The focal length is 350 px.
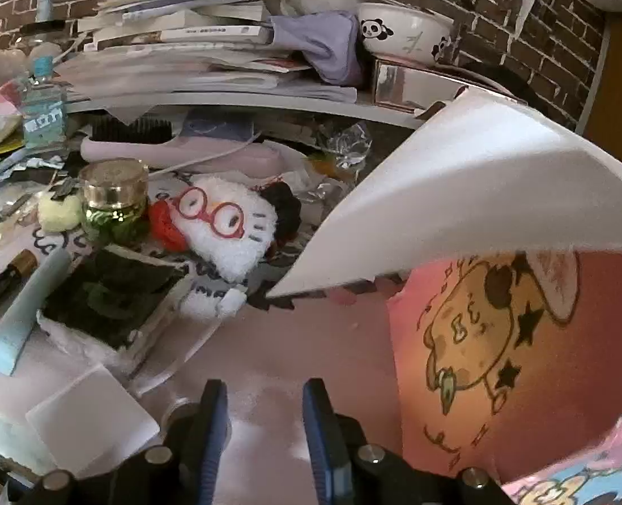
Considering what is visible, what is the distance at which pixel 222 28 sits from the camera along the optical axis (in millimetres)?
306

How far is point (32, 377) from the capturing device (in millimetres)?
108

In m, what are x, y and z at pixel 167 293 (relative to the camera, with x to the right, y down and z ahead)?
(-0.067, 0.019, 0.153)

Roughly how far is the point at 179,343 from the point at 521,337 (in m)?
0.142

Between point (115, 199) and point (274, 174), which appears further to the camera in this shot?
point (274, 174)

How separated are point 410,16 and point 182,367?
0.365 metres

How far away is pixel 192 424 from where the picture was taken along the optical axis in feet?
0.277

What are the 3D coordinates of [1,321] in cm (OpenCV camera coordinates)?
(-14.8, 2.8, 11.6)

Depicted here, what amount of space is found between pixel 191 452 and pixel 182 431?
12mm

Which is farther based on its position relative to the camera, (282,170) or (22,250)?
(282,170)

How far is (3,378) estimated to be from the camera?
0.101 metres

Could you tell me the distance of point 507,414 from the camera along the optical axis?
8.1 cm

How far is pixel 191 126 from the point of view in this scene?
1.081 ft

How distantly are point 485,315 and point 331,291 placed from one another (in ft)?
0.356

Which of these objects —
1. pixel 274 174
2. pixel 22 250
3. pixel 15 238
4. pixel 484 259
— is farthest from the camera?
pixel 274 174

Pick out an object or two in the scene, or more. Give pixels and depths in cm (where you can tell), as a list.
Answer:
- pale blue strip (26, 312): 12.5 cm
- water bottle (43, 108)
- gold-lidded green jar (114, 198): 17.4 cm
- battery (3, 283): 13.1 cm
- hairbrush (153, 139): 27.9 cm
- panda bowl (405, 31): 29.6 cm

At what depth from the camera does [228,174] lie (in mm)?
288

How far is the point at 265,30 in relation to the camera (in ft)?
1.010
